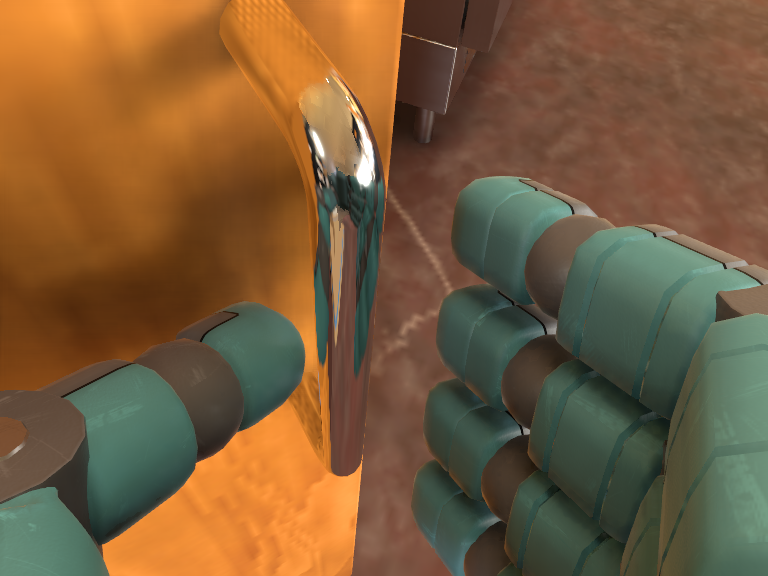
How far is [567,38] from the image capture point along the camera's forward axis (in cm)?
148.8

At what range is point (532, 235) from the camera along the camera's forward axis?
0.426 ft

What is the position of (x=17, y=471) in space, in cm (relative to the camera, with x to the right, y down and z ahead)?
(-5.9, 3.0, 10.3)

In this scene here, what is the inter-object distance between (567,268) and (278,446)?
0.686 feet

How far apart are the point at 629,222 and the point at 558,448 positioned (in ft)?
3.778

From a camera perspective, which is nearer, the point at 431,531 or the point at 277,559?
the point at 431,531

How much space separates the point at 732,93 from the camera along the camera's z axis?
1.412 m

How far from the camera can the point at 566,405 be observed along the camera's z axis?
0.405 feet

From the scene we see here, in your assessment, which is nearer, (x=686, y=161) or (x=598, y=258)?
(x=598, y=258)

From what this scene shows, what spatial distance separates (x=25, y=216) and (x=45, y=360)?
52 mm

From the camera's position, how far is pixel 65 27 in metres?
0.104

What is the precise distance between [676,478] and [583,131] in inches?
52.77

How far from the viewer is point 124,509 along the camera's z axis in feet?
0.393

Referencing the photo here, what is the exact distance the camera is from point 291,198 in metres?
0.166

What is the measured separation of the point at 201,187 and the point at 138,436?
0.188 ft

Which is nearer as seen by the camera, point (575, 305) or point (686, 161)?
point (575, 305)

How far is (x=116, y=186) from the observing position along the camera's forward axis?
0.441 ft

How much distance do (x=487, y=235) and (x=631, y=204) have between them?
117.1cm

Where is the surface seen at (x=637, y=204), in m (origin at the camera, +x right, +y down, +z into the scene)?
(0.481, -0.158, 1.213)

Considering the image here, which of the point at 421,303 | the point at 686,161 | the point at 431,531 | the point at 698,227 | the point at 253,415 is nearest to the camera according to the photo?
the point at 253,415

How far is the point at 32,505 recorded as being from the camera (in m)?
0.098

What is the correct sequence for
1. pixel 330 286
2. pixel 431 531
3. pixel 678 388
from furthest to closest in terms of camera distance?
pixel 431 531, pixel 330 286, pixel 678 388

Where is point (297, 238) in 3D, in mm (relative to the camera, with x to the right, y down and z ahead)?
(-24, -14, 181)
